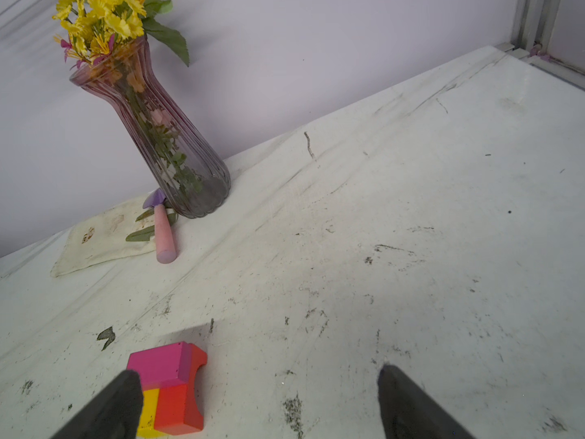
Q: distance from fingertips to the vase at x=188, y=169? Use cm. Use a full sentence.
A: The separation between the fingertips and the vase at x=188, y=169 measures 31.6 centimeters.
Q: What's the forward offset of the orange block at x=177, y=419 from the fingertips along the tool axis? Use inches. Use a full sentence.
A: In the pointing direction, the distance still to close between the jaws and the orange block at x=177, y=419 is 2.7 inches.
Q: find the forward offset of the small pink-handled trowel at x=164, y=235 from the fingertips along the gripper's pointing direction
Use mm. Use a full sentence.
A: Depth-wise, along the approach, the small pink-handled trowel at x=164, y=235 lies in front of the fingers by 278 millimeters.
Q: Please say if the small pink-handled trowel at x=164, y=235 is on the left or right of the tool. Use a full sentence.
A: To line up with the small pink-handled trowel at x=164, y=235, the gripper must shift left.
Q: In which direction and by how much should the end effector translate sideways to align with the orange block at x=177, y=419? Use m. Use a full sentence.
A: The left-right offset of the orange block at x=177, y=419 with respect to the end effector is 0.060 meters to the left.
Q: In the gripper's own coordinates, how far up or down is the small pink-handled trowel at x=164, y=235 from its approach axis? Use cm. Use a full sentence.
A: The gripper's vertical error to the small pink-handled trowel at x=164, y=235, expressed in its own frame, is 10.2 centimeters down.
